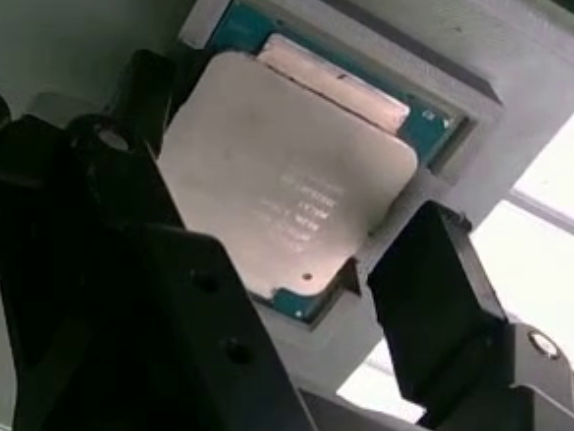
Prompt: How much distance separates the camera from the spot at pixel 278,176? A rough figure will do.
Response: 143 mm

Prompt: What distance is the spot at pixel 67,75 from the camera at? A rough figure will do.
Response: 147 mm

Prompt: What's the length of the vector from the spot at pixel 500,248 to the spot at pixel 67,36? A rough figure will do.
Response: 104 mm

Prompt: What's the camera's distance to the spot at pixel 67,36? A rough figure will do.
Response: 143 mm

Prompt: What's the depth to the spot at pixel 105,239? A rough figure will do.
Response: 94 mm

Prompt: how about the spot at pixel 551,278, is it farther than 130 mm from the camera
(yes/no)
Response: yes

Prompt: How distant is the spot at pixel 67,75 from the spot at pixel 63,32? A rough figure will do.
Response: 9 mm

